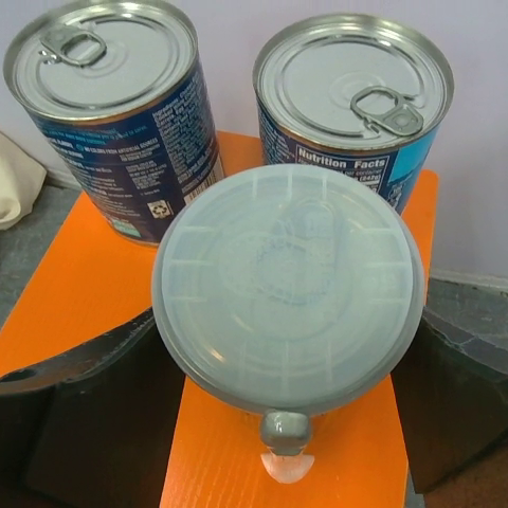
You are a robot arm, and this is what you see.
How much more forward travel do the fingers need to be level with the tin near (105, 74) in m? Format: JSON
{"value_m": 0.097}

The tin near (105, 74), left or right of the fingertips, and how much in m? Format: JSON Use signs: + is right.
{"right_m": -0.081}

